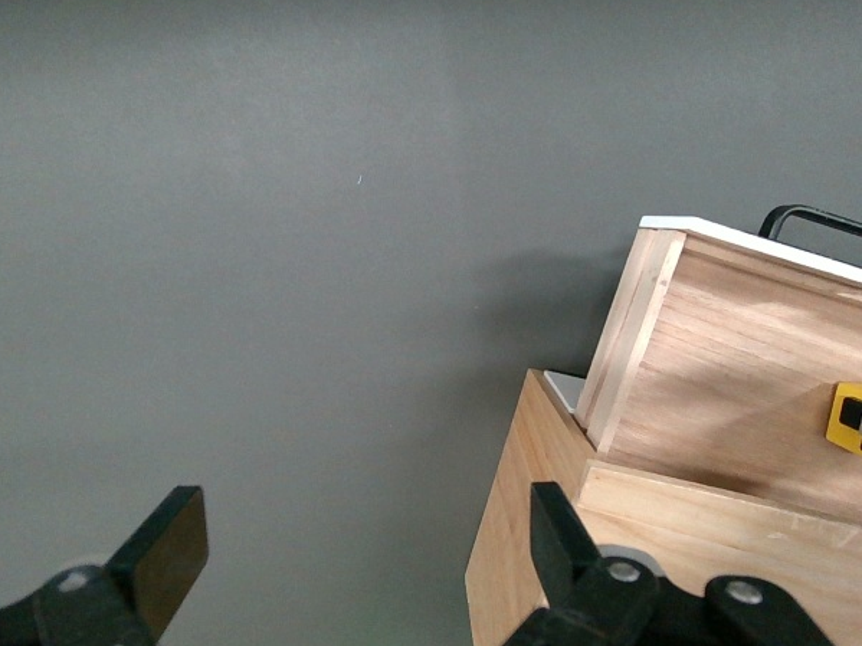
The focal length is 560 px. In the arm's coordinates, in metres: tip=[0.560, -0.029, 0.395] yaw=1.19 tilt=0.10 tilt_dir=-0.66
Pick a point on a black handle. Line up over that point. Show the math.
Black handle: pixel (780, 213)
Where the gripper would land: (407, 296)
Gap right in the image ≈ 0.279 m
Gap up in the image ≈ 0.079 m
Image right, in the arm's axes = (cos(yaw), sin(yaw)) = (cos(1.19), sin(1.19)) = (0.372, 0.928)
Image up, in the arm's axes = (-sin(yaw), cos(yaw)) = (-0.928, 0.372)
Move = gap right * image right + gap up * image up = 0.279 * (0.372, 0.928) + 0.079 * (-0.928, 0.372) = (0.030, 0.288) m
Target = tip + move = (0.560, -0.029) + (0.030, 0.288) = (0.590, 0.259) m
Distance to move = sqrt(0.030^2 + 0.288^2) = 0.290 m
Lined up before moving (within 0.02 m)? 0.290 >= 0.02, so no
